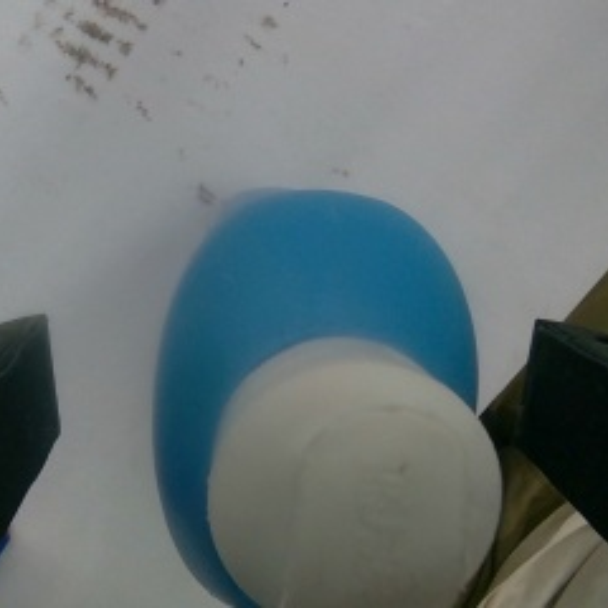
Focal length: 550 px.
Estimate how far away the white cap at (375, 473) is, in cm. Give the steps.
Actual size ≈ 2.9 cm
Edges: (211, 473), (497, 473)
Size in the image = 497 - 211 = 286 px
Distance = focal length · actual size / size in the image = 550 · 2.9 / 286 = 5.6 cm
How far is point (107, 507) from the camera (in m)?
0.263
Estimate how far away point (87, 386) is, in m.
0.252
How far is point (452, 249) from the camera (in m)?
0.243
